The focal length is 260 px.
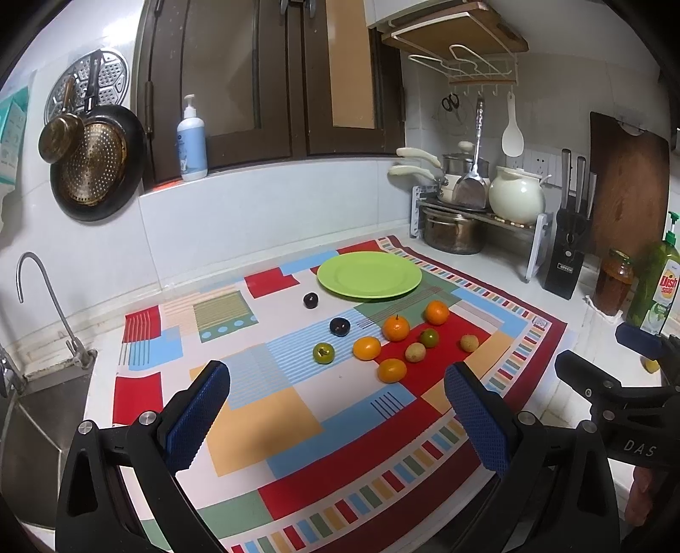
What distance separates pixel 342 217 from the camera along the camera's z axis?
66.0 centimetres

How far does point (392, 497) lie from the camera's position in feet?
0.584

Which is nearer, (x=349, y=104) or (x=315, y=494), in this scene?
(x=315, y=494)

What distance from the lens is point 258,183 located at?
50.9 centimetres

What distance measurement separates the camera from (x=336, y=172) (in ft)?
1.959

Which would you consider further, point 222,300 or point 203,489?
point 222,300

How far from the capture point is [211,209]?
18.74 inches

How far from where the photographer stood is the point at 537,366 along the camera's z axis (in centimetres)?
29.2

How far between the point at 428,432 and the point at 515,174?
55.0 centimetres

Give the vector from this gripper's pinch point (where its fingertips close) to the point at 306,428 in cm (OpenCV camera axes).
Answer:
(-3.3, 11.8, 12.5)

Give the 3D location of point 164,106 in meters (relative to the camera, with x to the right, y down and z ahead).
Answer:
(-0.372, -0.391, 0.365)

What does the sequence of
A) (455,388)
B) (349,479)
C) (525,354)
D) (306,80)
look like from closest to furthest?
(455,388) < (349,479) < (525,354) < (306,80)

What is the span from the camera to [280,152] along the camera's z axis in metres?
0.567

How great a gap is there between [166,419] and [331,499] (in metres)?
0.200

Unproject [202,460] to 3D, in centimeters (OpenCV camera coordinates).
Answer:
(-14.3, 18.4, 20.7)

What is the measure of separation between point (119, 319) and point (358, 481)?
548 millimetres

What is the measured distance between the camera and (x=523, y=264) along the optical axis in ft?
2.004

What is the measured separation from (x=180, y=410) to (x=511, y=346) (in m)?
0.428

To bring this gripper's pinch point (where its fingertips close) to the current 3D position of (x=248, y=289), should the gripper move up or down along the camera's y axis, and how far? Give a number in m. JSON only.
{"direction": "up", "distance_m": 0.033}

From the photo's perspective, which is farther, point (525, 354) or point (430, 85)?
point (430, 85)

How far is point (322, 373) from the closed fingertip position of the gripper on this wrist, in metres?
0.214

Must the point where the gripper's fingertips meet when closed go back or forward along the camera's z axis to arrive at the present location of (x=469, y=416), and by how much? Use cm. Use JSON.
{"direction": "back", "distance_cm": 5.4}

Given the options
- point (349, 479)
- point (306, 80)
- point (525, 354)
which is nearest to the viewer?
point (349, 479)

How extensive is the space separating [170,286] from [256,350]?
0.914 feet

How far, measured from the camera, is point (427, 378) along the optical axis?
0.309 m

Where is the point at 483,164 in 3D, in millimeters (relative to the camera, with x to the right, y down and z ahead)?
(404, -341, 578)

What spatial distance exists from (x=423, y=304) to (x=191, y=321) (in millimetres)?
437
